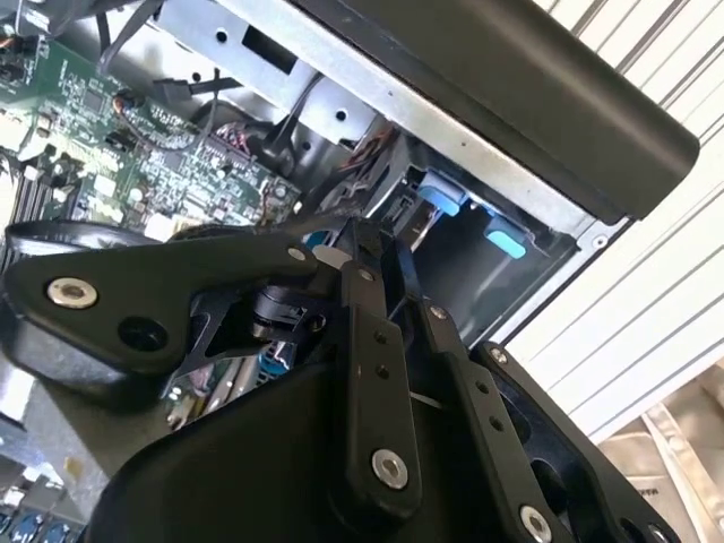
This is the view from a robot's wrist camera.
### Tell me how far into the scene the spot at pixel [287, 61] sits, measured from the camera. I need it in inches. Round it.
8

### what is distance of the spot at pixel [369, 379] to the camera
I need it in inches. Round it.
3

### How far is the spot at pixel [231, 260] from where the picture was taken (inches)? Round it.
4

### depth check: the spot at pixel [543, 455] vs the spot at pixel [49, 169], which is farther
spot at pixel [49, 169]

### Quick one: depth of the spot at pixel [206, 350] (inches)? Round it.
4

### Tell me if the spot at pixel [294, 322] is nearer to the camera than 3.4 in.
no

